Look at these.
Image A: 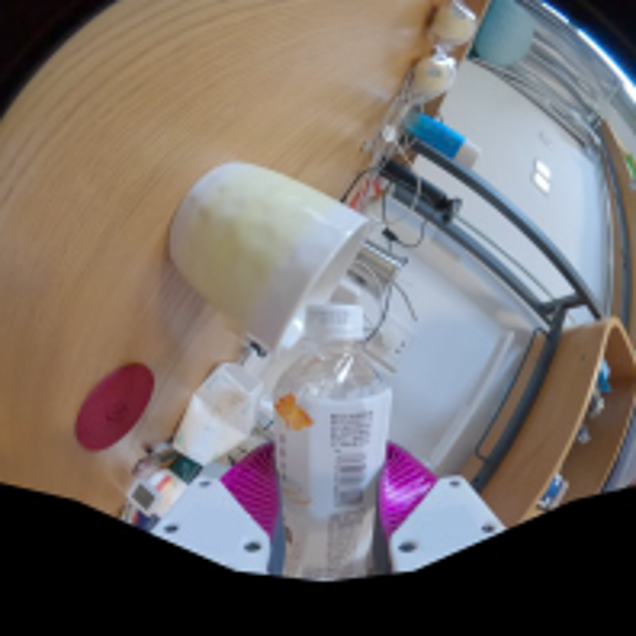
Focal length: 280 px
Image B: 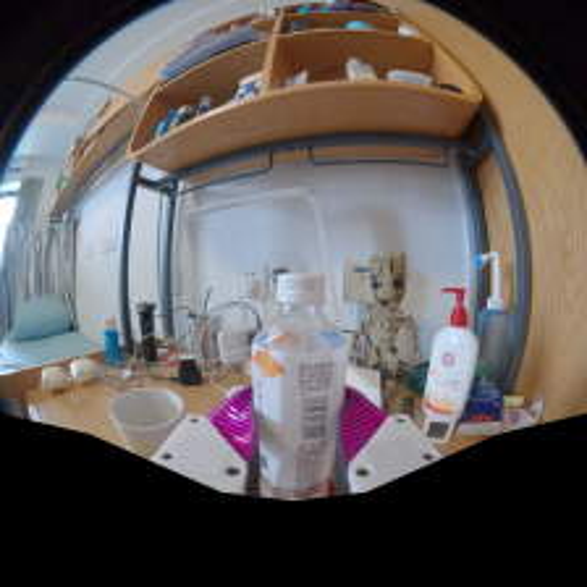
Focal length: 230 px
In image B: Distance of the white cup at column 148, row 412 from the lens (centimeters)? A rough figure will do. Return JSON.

{"value_cm": 20}

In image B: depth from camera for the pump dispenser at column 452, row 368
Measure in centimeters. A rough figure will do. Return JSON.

{"value_cm": 24}

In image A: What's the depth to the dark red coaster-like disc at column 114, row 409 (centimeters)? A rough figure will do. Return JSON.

{"value_cm": 15}

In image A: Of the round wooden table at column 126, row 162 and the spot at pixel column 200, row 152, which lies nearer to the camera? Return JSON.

{"value": "round wooden table at column 126, row 162"}

